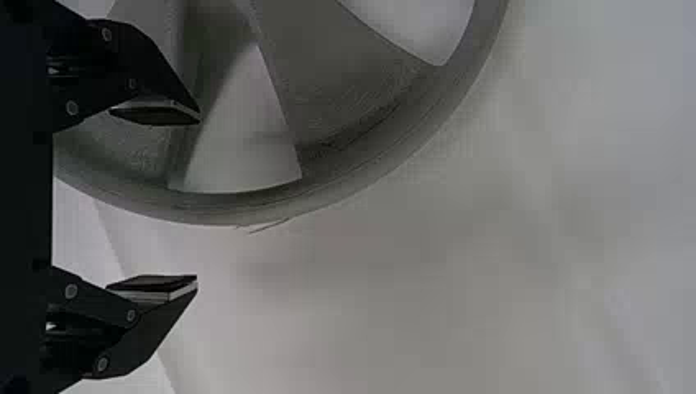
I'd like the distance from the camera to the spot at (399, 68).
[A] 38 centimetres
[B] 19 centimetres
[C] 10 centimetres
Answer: [B]
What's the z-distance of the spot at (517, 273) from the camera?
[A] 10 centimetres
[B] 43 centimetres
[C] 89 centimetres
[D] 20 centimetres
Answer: [D]
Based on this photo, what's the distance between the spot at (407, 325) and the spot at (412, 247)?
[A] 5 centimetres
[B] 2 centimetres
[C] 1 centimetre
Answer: [A]
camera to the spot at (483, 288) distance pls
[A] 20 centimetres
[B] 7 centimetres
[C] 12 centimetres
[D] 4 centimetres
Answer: [A]
